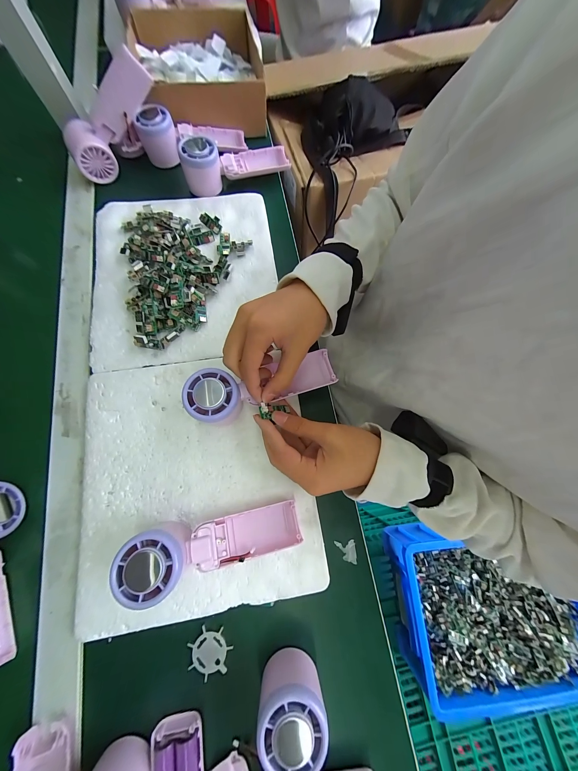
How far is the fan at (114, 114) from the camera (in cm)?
36.2
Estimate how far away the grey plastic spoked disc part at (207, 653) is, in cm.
24.8
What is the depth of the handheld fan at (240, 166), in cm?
39.2
